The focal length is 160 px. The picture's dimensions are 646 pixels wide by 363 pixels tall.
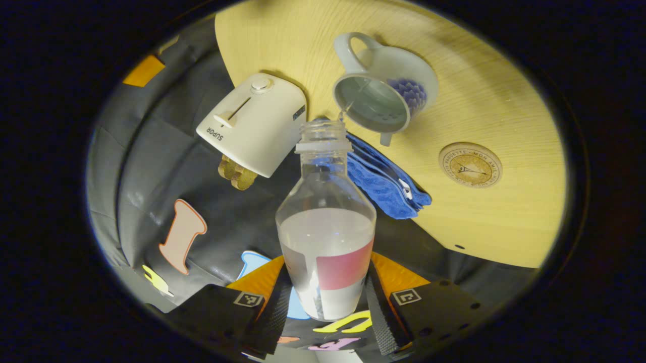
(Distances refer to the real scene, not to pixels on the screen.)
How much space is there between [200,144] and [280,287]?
45.3 centimetres

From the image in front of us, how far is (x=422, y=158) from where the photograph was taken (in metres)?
0.210

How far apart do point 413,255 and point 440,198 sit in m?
0.468

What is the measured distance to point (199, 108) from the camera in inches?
11.39

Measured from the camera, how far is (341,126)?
0.084 m

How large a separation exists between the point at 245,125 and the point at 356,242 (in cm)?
25.3

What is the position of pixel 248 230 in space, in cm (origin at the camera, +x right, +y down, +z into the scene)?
(-21.9, 14.6, 41.7)

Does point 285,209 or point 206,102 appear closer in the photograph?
point 285,209

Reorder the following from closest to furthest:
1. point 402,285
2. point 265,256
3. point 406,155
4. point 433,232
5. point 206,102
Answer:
point 402,285
point 406,155
point 206,102
point 265,256
point 433,232

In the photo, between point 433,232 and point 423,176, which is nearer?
point 423,176

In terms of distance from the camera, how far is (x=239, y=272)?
1.352ft

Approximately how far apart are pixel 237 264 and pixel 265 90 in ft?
1.793

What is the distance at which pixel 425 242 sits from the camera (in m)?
0.585

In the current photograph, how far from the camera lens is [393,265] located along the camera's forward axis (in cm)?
9.4

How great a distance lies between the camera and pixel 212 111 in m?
0.205

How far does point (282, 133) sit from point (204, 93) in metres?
0.320

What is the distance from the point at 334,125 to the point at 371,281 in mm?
110

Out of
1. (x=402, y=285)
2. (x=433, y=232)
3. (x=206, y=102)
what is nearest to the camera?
(x=402, y=285)

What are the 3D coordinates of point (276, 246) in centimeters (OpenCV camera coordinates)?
(-13.9, 20.6, 43.7)

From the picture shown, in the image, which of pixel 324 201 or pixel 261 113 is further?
pixel 261 113

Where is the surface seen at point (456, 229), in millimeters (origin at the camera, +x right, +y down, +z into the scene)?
(393, 145, 339)

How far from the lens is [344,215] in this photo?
0.257 feet

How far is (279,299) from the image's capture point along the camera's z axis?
68mm
